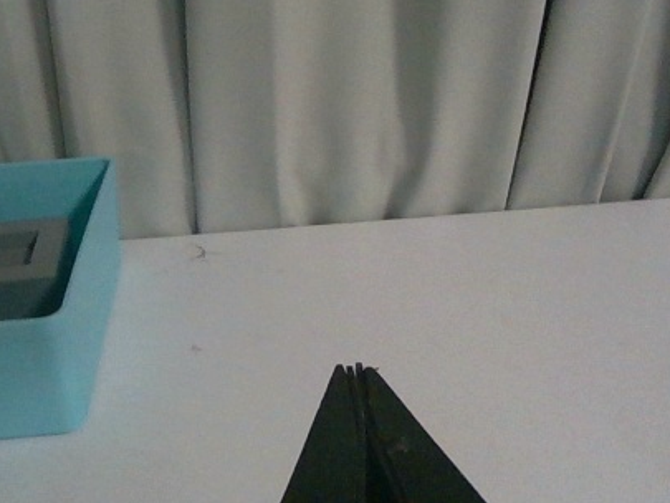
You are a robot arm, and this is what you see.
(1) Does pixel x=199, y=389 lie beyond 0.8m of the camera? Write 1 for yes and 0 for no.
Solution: 0
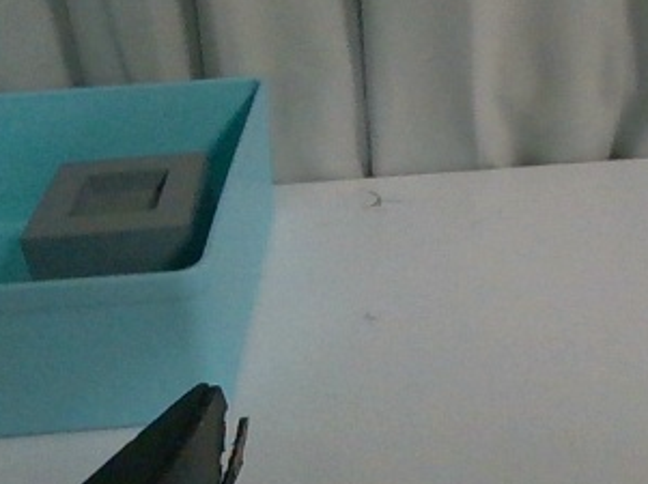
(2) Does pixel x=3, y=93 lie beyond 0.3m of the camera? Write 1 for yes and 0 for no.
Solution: 1
